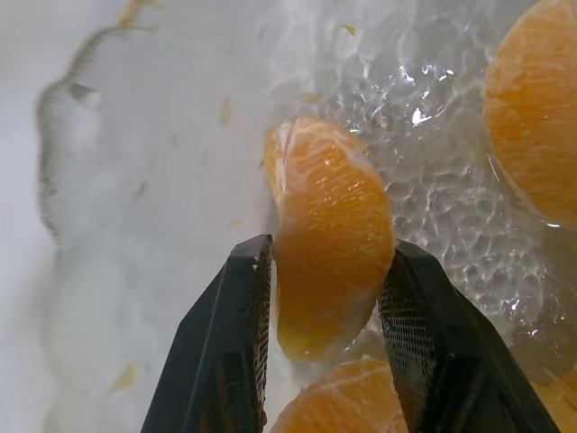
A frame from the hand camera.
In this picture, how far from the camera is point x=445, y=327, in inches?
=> 2.5
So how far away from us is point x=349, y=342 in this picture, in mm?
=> 91
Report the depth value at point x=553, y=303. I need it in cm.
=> 9.5
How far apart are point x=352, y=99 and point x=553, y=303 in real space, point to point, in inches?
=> 3.1
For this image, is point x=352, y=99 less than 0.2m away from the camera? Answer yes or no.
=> yes
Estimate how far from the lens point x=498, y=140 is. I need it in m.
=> 0.087
